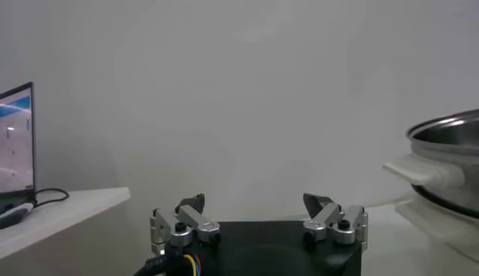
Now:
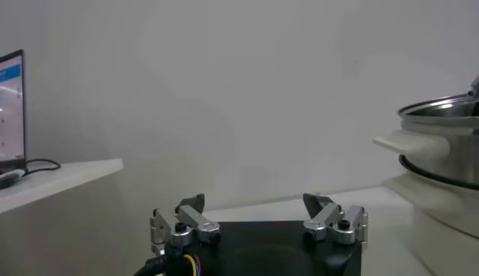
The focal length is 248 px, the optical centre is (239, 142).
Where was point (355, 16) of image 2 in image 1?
[358, 31]
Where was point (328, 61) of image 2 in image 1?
[332, 77]
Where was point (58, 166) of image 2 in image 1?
[66, 195]
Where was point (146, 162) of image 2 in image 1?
[153, 184]
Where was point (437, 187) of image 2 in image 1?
[454, 217]
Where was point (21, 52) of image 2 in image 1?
[30, 84]
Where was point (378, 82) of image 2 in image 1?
[384, 97]
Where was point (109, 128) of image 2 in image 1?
[116, 152]
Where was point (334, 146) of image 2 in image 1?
[343, 163]
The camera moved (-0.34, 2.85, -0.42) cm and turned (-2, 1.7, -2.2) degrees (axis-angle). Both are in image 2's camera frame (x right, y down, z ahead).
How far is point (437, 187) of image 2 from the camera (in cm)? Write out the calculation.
In image 1: (454, 217)
Lens distortion: small
Without the rotation = (454, 217) rotated by (2, -1.7, 2.2) degrees = (437, 214)
Shift in y = 214 - 187 = 27 px
Pixels from centre = 214 - 142 = 72 px
Depth = (focal length * move down - pixels from centre * move ahead) / shift = (248 * 2.85 - 72 * (-0.42)) / 27 = (706.8 - (-30.24)) / 27 = 737.04 / 27 = 27.3 cm
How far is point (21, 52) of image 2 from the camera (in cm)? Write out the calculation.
In image 1: (30, 84)
Lens distortion: small
Without the rotation = (30, 84) rotated by (2, -1.7, 2.2) degrees = (18, 65)
Shift in y = 65 - 52 = 13 px
Pixels from centre = 65 - 142 = -77 px
Depth = (focal length * move down - pixels from centre * move ahead) / shift = (248 * 2.85 - (-77) * (-0.42)) / 13 = (706.8 - 32.34) / 13 = 674.46 / 13 = 51.9 cm
